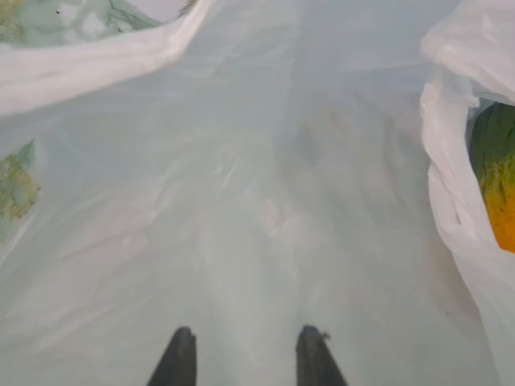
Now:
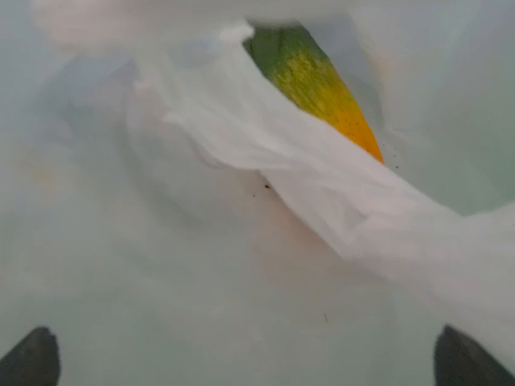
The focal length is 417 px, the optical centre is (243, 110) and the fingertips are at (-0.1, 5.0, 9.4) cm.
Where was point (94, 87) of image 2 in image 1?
[387, 92]
